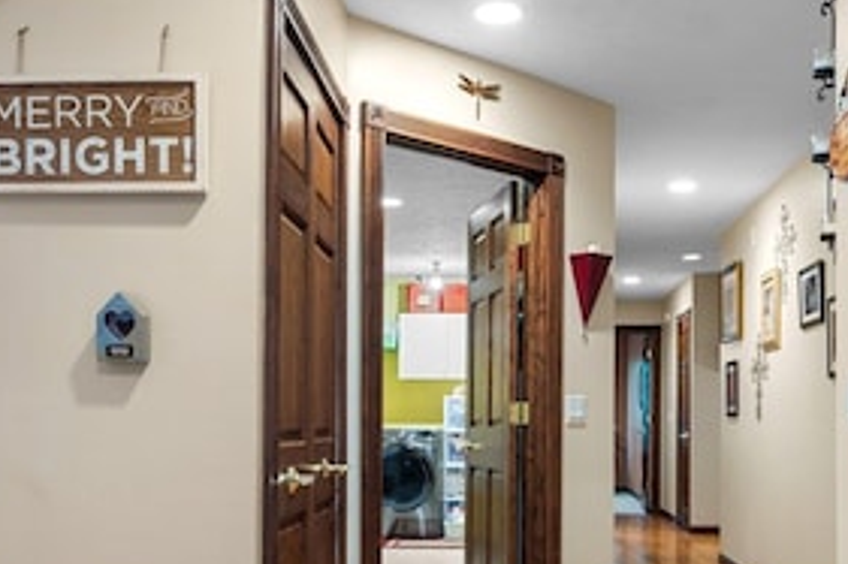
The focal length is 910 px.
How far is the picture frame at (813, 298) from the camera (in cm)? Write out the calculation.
Opposite edges: (812, 262), (813, 327)
Real size ~ 33.5 cm
Size in pixels = sqrt((813 - 812)**2 + (327 - 262)**2) = 65 px
Distance from the camera = focal length * real size / size in pixels = 910 * 33.5 / 65 = 469.0 cm
